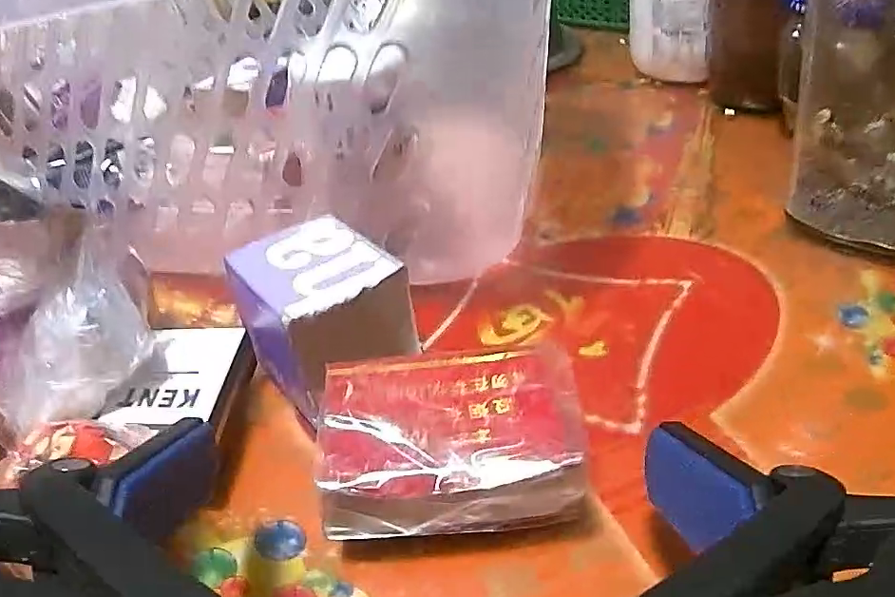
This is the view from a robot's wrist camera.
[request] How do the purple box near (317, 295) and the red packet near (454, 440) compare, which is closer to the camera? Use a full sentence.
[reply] From the camera's viewpoint, the closer of the purple box near (317, 295) and the red packet near (454, 440) is the red packet.
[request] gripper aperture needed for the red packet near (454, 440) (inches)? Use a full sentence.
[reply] Edge to edge, the red packet near (454, 440) spans 2.4 inches.
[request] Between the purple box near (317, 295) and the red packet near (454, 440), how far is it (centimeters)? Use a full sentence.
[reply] The 3D distance between the red packet near (454, 440) and the purple box near (317, 295) comes to 5.7 centimeters.
